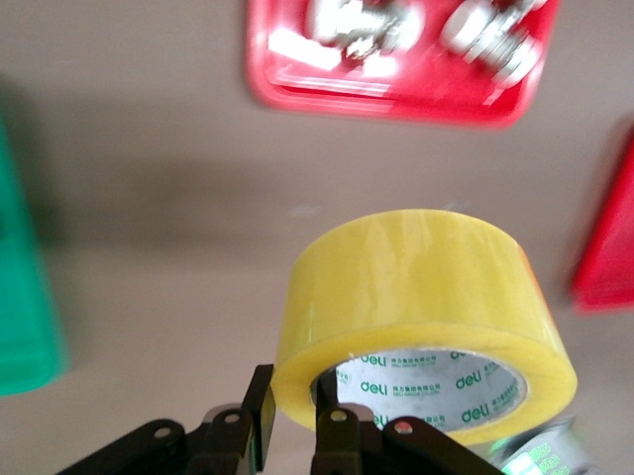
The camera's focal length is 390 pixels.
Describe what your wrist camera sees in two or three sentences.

My black gripper is at the edge of a large roll of tape, with one finger reaching into its core. Behind it is a plain, greyish-brown surface with a tray holding shiny metal parts near the top. Parts of other coloured objects show at the left and right edges.

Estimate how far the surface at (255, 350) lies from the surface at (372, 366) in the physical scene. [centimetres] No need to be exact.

37 centimetres

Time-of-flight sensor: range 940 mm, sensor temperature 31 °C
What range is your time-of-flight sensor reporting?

My time-of-flight sensor reports a range of 940 mm.

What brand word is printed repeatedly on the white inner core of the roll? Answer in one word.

deli

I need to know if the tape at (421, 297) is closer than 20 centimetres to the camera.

yes

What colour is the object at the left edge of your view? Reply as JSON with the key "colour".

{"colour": "green"}

